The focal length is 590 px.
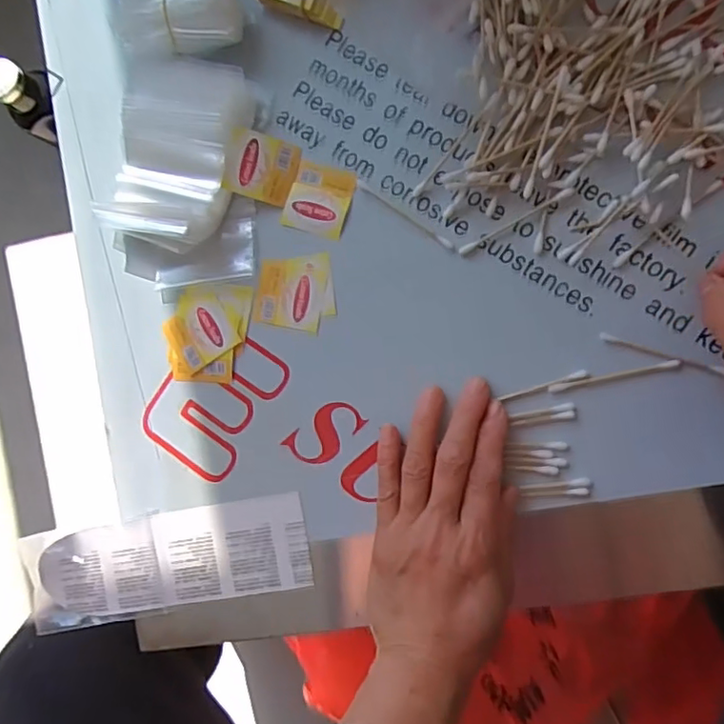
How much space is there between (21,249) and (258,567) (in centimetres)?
80.8

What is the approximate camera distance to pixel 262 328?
14.69 inches

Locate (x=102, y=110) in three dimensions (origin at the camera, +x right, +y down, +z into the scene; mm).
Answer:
(-183, -177, 414)

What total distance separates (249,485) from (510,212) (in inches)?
9.15

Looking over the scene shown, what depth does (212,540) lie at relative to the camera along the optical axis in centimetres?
37.9

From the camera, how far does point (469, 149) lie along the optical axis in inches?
13.83

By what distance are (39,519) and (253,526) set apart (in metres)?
0.685

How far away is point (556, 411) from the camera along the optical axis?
34.1 cm

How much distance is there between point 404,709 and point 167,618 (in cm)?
17.3

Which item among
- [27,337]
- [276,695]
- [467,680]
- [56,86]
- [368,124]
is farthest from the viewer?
[27,337]

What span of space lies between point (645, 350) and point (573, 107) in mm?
142

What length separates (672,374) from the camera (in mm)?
333

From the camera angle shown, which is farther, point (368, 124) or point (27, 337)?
point (27, 337)

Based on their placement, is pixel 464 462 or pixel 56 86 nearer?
pixel 464 462

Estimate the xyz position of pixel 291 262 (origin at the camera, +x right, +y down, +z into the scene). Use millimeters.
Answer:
(-45, -63, 370)

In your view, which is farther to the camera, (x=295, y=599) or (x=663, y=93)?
(x=295, y=599)

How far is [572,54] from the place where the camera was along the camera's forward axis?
335 mm

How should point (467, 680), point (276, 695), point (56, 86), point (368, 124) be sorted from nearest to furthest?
1. point (467, 680)
2. point (368, 124)
3. point (56, 86)
4. point (276, 695)

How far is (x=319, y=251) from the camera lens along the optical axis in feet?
1.200

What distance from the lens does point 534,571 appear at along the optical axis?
734 mm

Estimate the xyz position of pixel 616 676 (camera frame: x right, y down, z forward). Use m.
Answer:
(0.249, 0.308, 0.575)

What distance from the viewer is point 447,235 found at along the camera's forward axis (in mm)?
353

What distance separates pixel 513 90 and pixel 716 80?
0.110m
